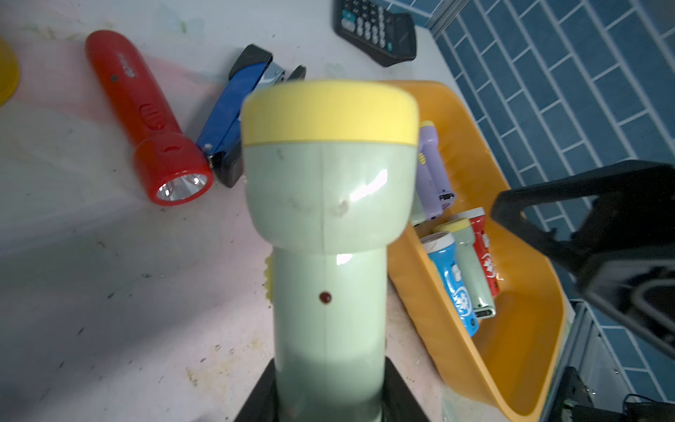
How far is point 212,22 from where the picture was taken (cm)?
about 26.6 cm

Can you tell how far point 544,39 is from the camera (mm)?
about 492 mm

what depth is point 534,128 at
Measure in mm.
about 539 mm

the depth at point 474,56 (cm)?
about 58.8 cm

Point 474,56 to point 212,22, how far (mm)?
about 613 mm

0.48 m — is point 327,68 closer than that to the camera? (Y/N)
Y

